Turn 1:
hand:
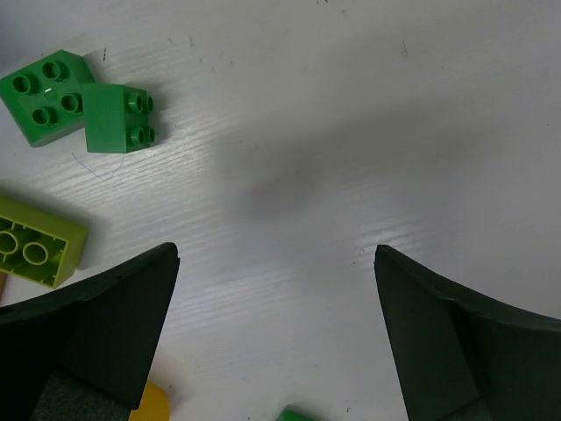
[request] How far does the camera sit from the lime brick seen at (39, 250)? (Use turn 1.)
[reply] 18.9 centimeters.
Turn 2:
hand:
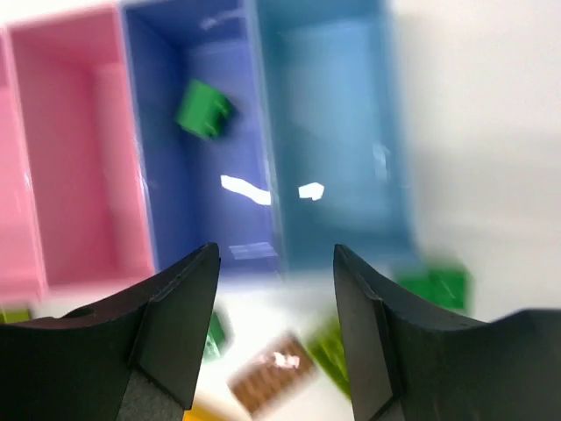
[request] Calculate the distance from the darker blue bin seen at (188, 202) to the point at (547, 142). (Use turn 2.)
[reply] 25.0 centimeters.
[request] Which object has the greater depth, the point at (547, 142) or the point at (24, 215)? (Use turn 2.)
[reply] The point at (24, 215).
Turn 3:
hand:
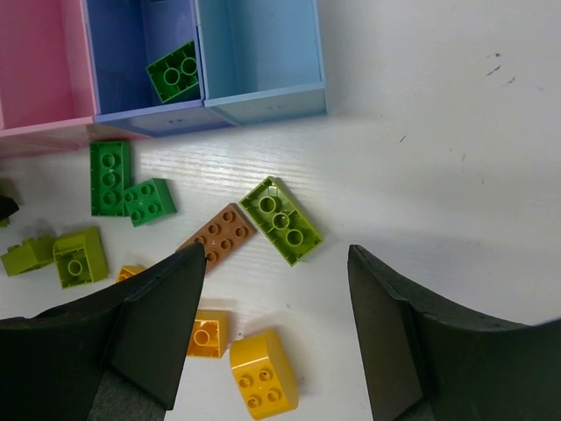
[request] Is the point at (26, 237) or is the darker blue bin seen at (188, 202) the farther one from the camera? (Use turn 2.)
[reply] The point at (26, 237).
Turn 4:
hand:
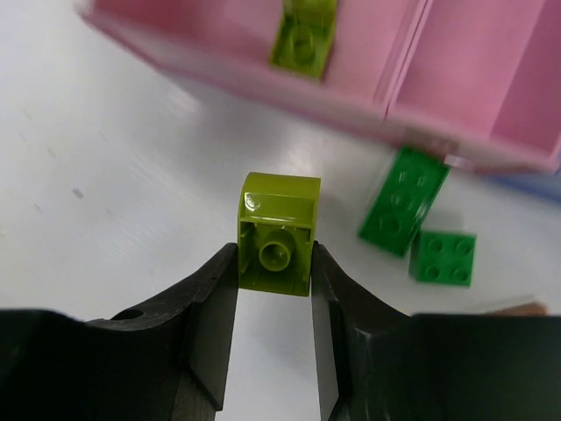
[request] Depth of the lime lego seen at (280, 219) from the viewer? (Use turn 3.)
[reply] 26.4 centimeters.
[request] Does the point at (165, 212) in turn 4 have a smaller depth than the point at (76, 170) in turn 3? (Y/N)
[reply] Y.
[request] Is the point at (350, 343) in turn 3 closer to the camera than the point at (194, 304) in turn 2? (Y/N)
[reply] N.
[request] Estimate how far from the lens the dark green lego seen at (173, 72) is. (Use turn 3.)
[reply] 26.4 centimeters.
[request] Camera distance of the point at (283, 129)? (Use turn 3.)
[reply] 27.6 centimeters.
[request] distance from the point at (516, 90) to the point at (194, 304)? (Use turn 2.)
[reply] 24.8 centimeters.
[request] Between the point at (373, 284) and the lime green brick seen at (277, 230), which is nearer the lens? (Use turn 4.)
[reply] The lime green brick seen at (277, 230).
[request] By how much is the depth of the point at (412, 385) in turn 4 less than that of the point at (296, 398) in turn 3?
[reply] 23.2 centimeters.
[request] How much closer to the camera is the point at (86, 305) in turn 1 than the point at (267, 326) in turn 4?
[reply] 14.9 centimeters.
